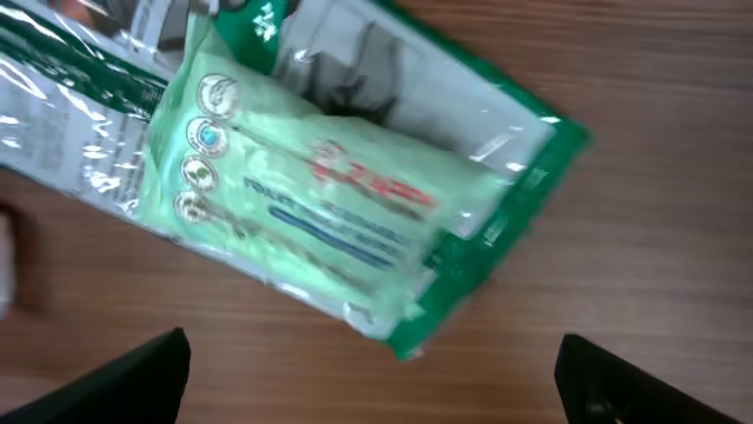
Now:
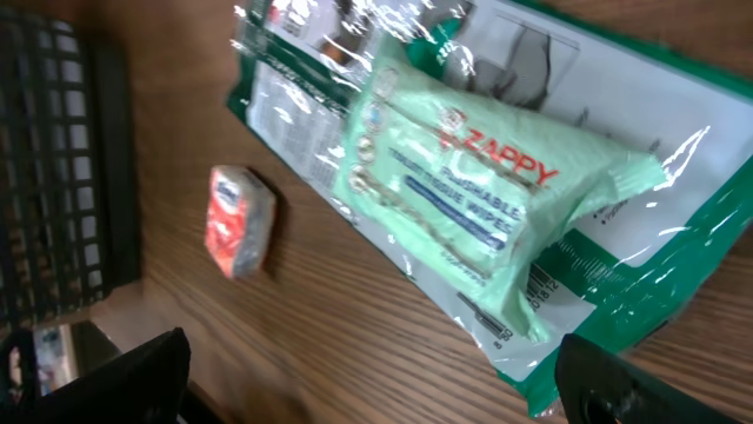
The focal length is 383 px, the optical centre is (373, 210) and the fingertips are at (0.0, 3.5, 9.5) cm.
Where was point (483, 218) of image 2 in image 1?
[375, 248]
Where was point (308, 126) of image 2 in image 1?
[51, 118]
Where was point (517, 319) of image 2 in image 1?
[397, 310]
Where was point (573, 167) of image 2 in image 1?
[451, 195]
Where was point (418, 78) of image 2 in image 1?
[265, 90]
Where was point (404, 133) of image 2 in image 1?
[261, 162]
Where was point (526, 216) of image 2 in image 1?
[419, 244]
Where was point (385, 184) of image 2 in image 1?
[235, 212]
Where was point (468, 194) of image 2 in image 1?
[358, 228]
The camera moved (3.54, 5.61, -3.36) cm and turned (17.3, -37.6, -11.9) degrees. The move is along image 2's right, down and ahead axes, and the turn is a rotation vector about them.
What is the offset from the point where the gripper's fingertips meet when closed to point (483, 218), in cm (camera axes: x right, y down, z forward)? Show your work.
Match in image 1: (375, 248)
Lens distortion: small
Corrected for the turn = (375, 248) rotated by (-17.3, 37.6, 11.9) degrees = (659, 438)
Disparity in y = 438 - 218 = 220 px
Pixels from centre = 438 - 210 = 228 px
Depth = (focal length * move down - pixels from centre * move ahead) / disparity = (383 * 5.61 - 228 * (-3.36)) / 220 = (2148.63 - (-766.08)) / 220 = 2914.71 / 220 = 13.2 cm
Right of the camera = (x - centre x) * depth / focal length = (483 - 373) * 13.2 / 383 = 3.8 cm
Down from the camera = (y - centre y) * depth / focal length = (218 - 210) * 13.2 / 383 = 0.3 cm
From the fingertips = (right, down, depth) - fingertips = (3.8, 0.3, 13.2) - (0.0, 3.5, 9.5) = (3.8, -3.2, 3.7) cm
Between the fingers? no
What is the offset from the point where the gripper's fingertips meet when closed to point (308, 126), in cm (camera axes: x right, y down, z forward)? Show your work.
Match in image 1: (51, 118)
Lens distortion: small
Corrected for the turn = (51, 118) rotated by (-17.3, 37.6, 11.9) degrees = (368, 220)
Disparity in y = 220 - 126 = 94 px
Pixels from centre = 220 - 210 = 10 px
Depth = (focal length * move down - pixels from centre * move ahead) / disparity = (383 * 5.61 - 10 * (-3.36)) / 94 = (2148.63 - (-33.6)) / 94 = 2182.23 / 94 = 23.2 cm
Right of the camera = (x - centre x) * depth / focal length = (308 - 373) * 23.2 / 383 = -3.9 cm
Down from the camera = (y - centre y) * depth / focal length = (126 - 210) * 23.2 / 383 = -5.1 cm
From the fingertips = (right, down, depth) - fingertips = (-3.9, -5.1, 23.2) - (0.0, 3.5, 9.5) = (-3.9, -8.6, 13.7) cm
Between the fingers? no
